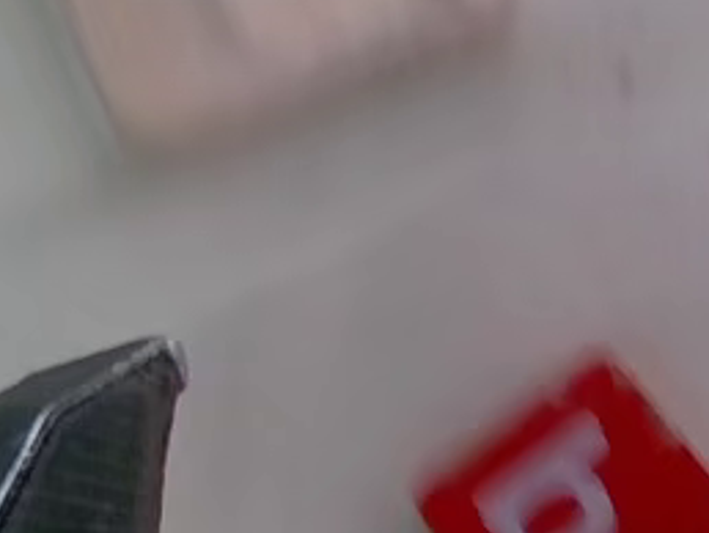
Operator: The spot at x=83, y=12 or the spot at x=177, y=388: which one is farther away from the camera? Return JSON.
Robot: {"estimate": "spot at x=83, y=12"}
Operator: The spot at x=125, y=369 or the spot at x=410, y=278: which one is farther away from the camera? Return JSON.
Robot: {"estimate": "spot at x=410, y=278"}
Operator: Estimate how far from the lens the spot at x=674, y=133 is. (in inches) Return JSON.
Robot: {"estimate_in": 5.6}
Operator: depth of the spot at x=259, y=174
(in inches) Return JSON.
Robot: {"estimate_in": 5.7}
Operator: Find the depth of the spot at x=399, y=177. (in inches) Return JSON.
Robot: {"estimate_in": 5.6}
Operator: The spot at x=83, y=12 from the spot at x=674, y=133, distance (inches)? Return JSON.
Robot: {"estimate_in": 3.2}
